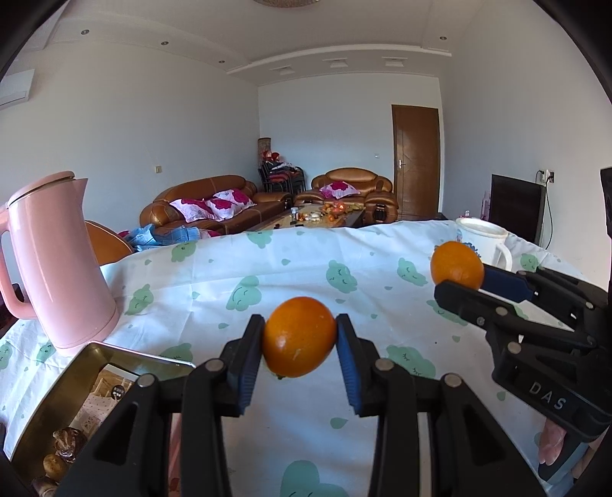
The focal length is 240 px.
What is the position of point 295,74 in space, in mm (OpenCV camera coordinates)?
(-69, -3500, 3341)

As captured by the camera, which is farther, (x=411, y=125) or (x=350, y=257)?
(x=411, y=125)

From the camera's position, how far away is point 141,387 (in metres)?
0.058

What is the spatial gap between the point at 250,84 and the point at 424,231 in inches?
191.90

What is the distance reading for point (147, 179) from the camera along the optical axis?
7.172 ft

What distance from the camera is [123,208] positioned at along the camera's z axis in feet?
6.417

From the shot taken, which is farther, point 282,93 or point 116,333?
point 282,93

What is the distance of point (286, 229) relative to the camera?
39.3 cm

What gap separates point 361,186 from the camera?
3.510 meters

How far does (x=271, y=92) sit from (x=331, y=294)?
16.249 ft

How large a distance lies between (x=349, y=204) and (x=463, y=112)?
2.379m

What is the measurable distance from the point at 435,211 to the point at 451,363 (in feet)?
14.499

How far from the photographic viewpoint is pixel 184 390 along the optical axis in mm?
62

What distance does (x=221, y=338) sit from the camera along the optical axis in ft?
0.806

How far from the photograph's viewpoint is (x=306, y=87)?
11.741ft

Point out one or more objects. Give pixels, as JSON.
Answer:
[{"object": "tin tray", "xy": [95, 354]}]

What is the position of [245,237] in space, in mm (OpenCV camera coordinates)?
(-90, -40, 379)
